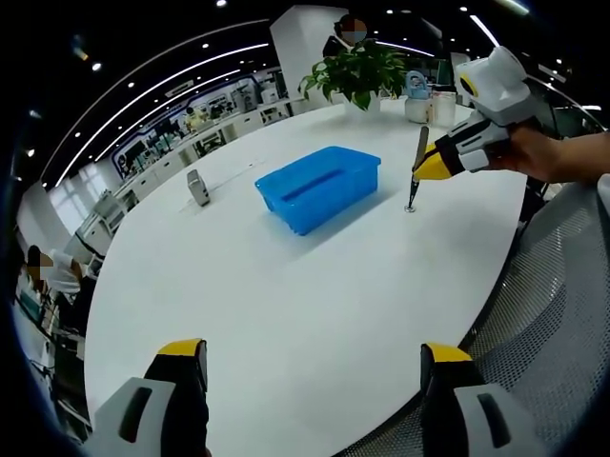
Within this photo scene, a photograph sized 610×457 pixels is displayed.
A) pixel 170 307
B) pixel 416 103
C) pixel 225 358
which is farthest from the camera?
pixel 416 103

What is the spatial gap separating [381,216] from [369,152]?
23.4 cm

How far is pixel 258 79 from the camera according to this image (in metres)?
3.759

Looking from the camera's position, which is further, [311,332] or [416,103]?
[416,103]

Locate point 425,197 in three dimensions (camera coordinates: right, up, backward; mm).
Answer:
(169, 74, -274)

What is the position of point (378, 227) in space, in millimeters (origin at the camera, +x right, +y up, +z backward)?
(81, 24, -251)

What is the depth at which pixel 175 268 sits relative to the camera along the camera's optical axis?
0.934ft

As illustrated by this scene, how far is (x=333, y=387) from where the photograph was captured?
0.138m

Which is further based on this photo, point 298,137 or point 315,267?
point 298,137

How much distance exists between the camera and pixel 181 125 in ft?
10.957

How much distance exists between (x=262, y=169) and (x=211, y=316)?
376mm

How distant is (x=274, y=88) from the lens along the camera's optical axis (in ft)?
7.667

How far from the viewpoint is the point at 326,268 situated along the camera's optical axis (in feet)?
0.741

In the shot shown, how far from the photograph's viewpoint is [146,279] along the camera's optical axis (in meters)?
0.287

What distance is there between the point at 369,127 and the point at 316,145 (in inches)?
8.43

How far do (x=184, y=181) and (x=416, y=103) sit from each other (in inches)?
35.53

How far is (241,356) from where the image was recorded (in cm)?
17.0
